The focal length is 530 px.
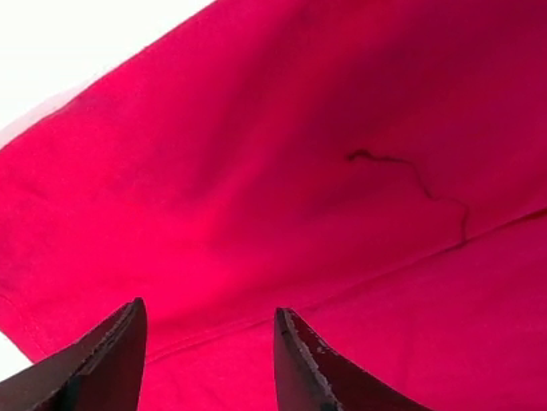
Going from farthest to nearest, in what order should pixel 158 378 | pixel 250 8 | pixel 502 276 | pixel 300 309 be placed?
pixel 158 378 > pixel 300 309 > pixel 502 276 > pixel 250 8

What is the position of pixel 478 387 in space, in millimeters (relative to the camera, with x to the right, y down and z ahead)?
(78, 69, 200)

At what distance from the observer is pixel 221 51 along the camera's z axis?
16.6 cm

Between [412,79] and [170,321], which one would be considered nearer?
[412,79]

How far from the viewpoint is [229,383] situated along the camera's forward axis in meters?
0.22

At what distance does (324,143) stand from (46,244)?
0.380 feet

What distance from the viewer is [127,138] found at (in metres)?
0.18

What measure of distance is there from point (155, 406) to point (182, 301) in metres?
0.06

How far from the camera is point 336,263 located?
0.19 m

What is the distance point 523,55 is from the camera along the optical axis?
15.3 cm

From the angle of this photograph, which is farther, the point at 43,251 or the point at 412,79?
the point at 43,251

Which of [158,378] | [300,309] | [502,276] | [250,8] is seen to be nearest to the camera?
[250,8]

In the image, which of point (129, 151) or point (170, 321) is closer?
point (129, 151)

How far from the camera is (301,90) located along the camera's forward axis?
0.547ft

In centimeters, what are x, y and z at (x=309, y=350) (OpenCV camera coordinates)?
(0.7, 2.9, 10.5)

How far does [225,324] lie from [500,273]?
0.10 meters

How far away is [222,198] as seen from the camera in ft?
0.61

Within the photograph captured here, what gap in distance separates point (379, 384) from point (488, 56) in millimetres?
105

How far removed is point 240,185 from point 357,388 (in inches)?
4.24

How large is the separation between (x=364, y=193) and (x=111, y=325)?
9.5 cm

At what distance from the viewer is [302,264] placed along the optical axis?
0.632ft

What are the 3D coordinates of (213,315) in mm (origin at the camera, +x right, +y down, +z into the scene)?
(-25, 45, 209)

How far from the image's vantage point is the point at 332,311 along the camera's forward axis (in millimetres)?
199
